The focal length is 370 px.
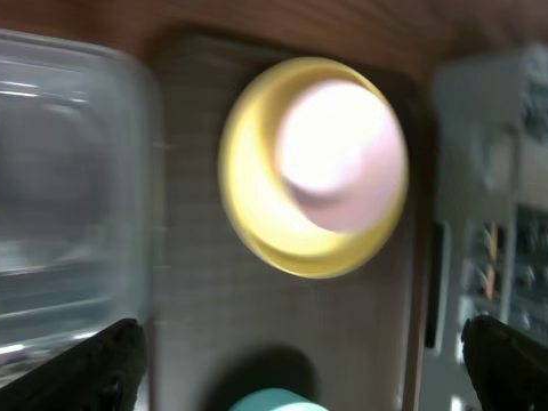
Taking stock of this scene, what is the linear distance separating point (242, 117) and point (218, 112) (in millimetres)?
23

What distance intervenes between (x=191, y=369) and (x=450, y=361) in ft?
0.884

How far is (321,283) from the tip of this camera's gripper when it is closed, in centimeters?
26.6

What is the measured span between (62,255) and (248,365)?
0.176 m

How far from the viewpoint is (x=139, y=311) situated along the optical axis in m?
0.280

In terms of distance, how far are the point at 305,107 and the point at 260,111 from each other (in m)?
0.040

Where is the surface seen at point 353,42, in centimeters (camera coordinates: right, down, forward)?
(7.6, -15.5, 34.7)

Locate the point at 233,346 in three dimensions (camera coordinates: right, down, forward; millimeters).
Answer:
(-34, 121, 320)

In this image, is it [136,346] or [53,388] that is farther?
[136,346]

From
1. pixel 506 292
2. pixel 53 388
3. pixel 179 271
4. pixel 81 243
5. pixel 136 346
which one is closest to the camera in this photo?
pixel 53 388

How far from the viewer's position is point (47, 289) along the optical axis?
0.253 metres

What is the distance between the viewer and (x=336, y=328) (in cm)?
36.8

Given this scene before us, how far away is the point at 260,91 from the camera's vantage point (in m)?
0.292

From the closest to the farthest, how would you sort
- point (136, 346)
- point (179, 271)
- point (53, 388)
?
point (53, 388) < point (136, 346) < point (179, 271)

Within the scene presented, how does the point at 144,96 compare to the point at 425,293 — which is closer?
the point at 144,96

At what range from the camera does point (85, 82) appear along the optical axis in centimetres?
24.9

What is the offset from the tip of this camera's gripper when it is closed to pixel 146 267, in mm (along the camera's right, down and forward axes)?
(-99, 12, 185)

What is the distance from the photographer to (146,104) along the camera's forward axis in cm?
26.9

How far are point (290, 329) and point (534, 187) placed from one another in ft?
0.894

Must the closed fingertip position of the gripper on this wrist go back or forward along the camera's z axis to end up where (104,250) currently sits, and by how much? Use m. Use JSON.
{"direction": "forward", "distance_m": 0.171}

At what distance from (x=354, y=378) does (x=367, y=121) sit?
0.266m

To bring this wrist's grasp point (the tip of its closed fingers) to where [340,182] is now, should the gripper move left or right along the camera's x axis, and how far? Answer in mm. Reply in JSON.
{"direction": "right", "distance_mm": 57}

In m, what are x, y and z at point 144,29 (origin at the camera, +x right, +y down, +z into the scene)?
(-0.091, -0.125, 0.268)

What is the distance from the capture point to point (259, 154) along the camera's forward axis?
307mm

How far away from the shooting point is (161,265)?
28.6 cm

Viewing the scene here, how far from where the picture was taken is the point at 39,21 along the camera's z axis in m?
0.242

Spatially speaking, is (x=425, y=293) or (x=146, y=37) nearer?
(x=146, y=37)
